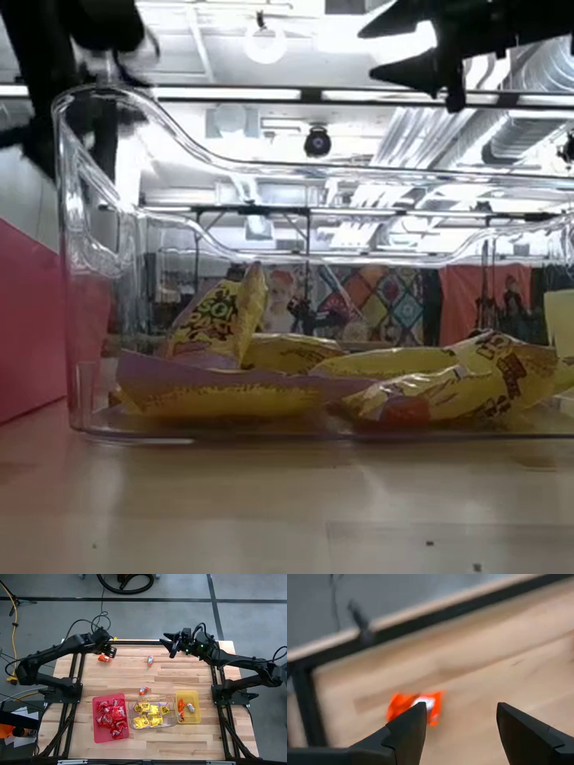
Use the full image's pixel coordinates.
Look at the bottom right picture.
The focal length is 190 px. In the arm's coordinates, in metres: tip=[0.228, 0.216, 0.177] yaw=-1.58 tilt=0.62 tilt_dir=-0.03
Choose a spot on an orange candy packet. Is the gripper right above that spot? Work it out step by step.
Orange candy packet: pixel (399, 705)
Going straight down, the gripper lands at: (452, 724)
Offset right in the picture ~ -0.077 m
Offset up in the picture ~ 0.026 m
Picture right, in the arm's axes = (cos(yaw), sin(yaw)) = (cos(-1.58), sin(-1.58)) = (-0.009, -1.000)
Picture up, in the arm's axes = (-sin(yaw), cos(yaw)) = (1.000, -0.009)
Move = offset right * picture right + offset up * picture up = -0.077 * (-0.009, -1.000) + 0.026 * (1.000, -0.009) = (0.027, 0.077) m
Target = tip + move = (0.228, 0.216) + (0.027, 0.077) = (0.255, 0.293) m
Length of the move = sqrt(0.027**2 + 0.077**2) = 0.082 m
Lined up (within 0.02 m)? 0.082 >= 0.02, so no
